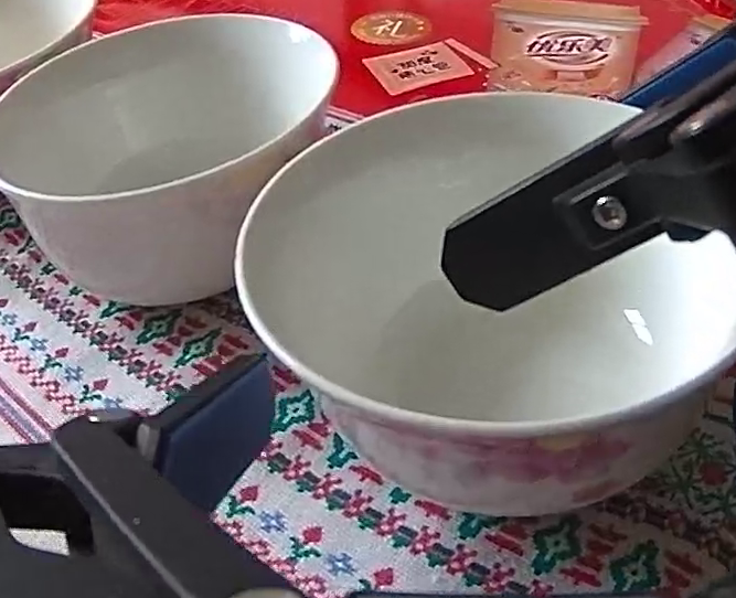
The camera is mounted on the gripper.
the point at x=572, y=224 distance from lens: 12.0 centimetres
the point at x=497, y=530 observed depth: 17.1 centimetres
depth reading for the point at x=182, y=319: 23.2 centimetres
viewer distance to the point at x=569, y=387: 17.6 centimetres
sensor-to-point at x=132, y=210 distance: 18.8 centimetres
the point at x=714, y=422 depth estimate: 18.0 centimetres
